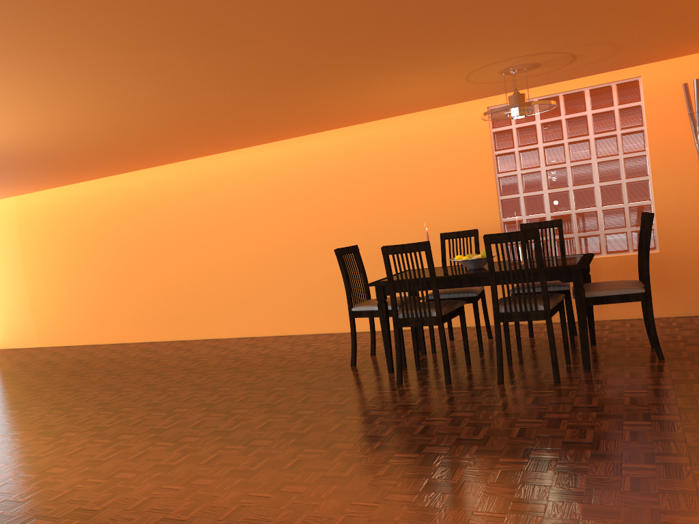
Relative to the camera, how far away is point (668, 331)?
3906mm

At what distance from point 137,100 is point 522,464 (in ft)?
8.19

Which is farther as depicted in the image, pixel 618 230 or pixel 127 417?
pixel 618 230

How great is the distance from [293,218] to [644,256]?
3.11 meters

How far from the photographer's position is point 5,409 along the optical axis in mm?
4128

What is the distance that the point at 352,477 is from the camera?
2.27 meters

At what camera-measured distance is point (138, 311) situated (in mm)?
6435

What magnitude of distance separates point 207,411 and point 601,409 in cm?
208

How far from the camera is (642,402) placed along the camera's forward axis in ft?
8.72

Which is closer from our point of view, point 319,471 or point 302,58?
point 319,471

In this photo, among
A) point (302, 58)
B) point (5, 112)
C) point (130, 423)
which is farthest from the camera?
point (130, 423)

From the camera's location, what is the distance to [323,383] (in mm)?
3726

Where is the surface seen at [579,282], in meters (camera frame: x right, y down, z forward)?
(1.22, 0.11, 3.22)

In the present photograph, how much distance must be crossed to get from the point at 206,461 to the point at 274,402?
0.83 meters

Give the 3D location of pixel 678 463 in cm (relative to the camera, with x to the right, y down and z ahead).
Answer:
(111, 68, 203)

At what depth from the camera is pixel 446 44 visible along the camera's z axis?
9.22 ft

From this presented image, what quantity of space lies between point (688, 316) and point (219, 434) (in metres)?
3.31

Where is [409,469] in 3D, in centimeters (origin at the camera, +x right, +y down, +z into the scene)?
(23, 78, 227)

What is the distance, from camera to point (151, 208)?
20.4ft

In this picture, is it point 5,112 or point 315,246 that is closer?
point 5,112

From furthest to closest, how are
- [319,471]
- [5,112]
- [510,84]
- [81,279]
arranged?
[81,279] > [510,84] > [5,112] > [319,471]

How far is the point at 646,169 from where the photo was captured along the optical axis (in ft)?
14.1

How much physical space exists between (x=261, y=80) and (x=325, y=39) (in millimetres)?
630
